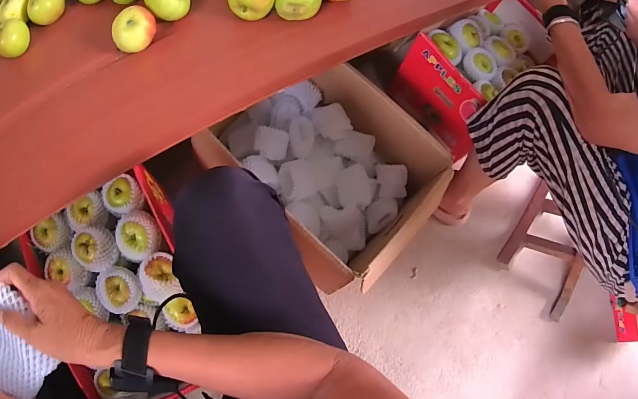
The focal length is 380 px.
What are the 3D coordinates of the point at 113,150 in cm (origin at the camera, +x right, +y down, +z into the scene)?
(-26.1, -5.7, 42.9)

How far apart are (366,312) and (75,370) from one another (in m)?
0.597

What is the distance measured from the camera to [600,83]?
16.08 inches

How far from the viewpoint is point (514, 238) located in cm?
87.9

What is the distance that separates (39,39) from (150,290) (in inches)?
17.21

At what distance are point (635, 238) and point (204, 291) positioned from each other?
0.638 metres

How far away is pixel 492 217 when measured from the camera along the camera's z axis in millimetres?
892

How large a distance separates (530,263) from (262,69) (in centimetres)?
82.7

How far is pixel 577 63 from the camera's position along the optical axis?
43.1 cm

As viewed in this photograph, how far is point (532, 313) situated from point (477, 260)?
0.784 ft

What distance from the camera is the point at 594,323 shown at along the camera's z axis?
873 millimetres

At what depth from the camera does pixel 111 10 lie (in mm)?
463

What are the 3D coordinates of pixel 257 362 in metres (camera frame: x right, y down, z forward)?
(-0.051, 0.135, 0.292)

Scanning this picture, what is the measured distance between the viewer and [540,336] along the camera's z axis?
0.852 meters

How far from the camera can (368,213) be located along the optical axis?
79.4cm

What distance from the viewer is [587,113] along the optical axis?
1.436 ft

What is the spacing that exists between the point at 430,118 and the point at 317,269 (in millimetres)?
510

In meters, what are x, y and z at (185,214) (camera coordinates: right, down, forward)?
(-0.132, 0.017, 0.363)
